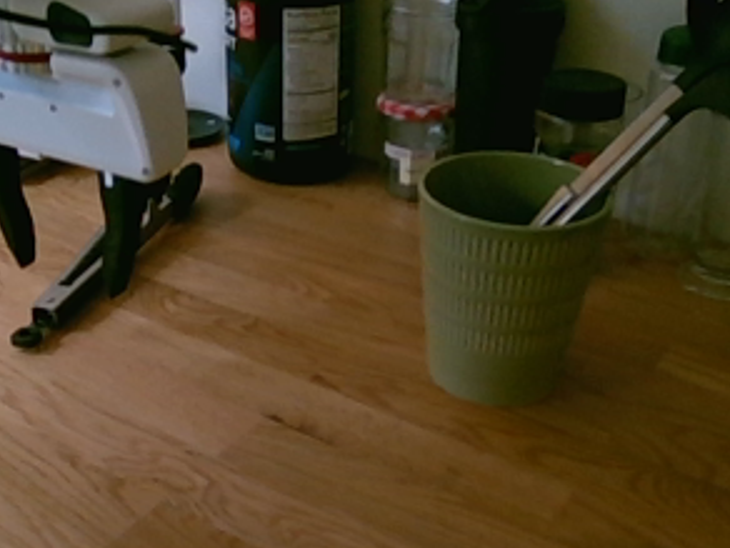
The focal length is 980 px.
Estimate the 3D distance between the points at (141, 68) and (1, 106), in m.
0.119
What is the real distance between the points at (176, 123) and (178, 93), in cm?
1.8
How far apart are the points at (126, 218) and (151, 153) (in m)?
0.075
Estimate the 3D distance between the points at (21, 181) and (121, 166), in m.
0.127
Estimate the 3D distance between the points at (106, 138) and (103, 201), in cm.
4.9
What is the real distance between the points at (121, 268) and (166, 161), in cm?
10.2
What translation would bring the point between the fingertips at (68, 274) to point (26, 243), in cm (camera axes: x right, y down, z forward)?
-3.3, -2.2, 1.2
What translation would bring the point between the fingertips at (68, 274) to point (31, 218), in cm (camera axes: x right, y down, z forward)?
-2.9, -4.0, 0.9
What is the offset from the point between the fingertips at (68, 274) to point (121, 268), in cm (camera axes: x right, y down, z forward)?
4.3, -0.1, -3.2
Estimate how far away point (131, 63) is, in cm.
56.2
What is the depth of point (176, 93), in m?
0.585
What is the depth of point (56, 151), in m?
0.618
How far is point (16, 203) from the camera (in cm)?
68.6
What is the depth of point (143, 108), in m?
0.564
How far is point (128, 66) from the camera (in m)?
0.560
